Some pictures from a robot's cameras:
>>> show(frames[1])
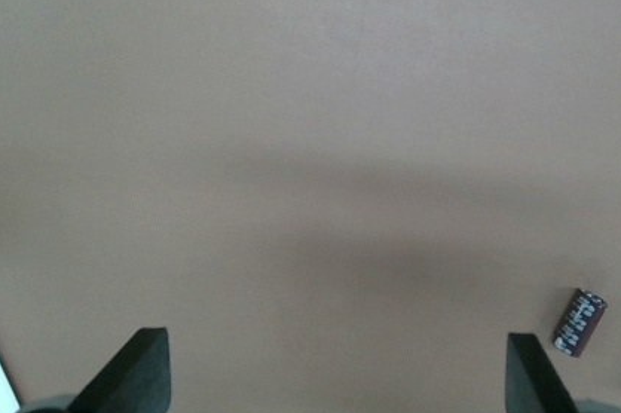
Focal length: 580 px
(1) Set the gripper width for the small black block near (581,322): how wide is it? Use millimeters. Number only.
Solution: 33
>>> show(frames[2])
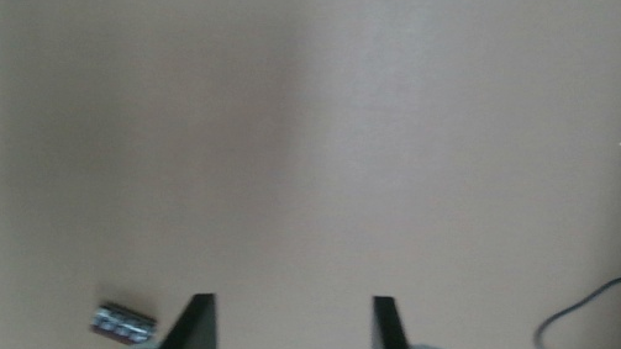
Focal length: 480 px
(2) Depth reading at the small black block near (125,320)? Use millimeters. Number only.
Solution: 504
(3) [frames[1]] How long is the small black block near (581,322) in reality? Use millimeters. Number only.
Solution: 66
